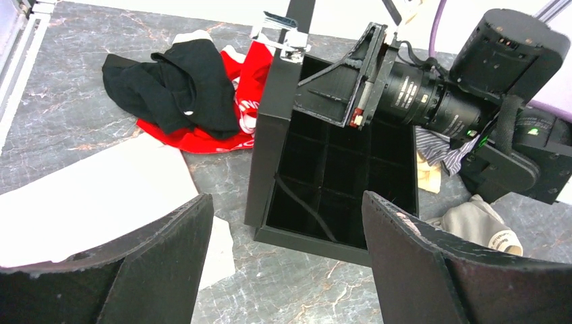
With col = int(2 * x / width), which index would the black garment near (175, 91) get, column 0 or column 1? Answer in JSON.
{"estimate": "column 0"}
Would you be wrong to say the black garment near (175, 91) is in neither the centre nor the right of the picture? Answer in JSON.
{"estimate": "no"}
